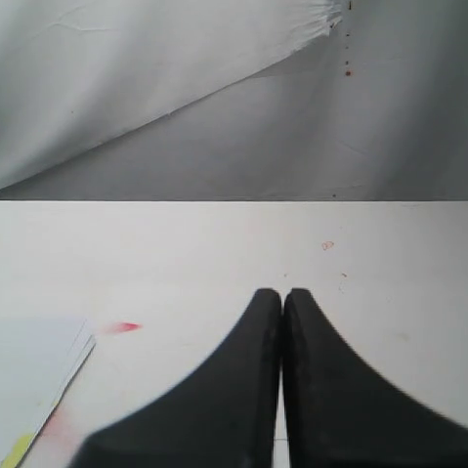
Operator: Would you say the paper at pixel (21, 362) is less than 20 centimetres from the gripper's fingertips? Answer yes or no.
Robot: no
